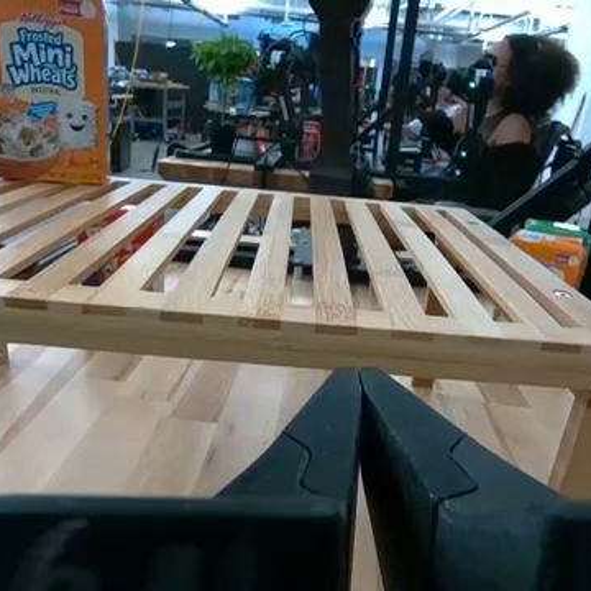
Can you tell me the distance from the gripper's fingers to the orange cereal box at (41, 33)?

approximately 290 mm

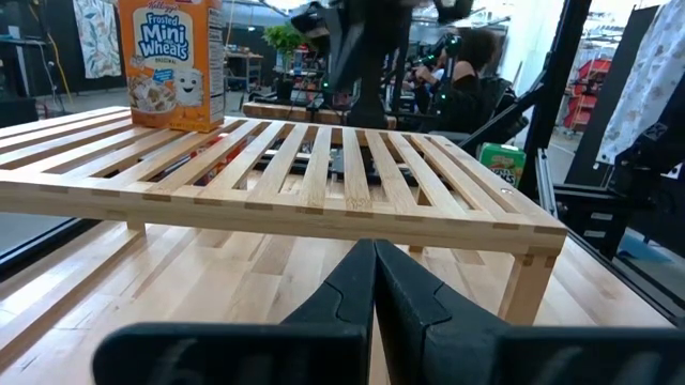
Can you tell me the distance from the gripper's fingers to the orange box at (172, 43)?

approximately 284 mm

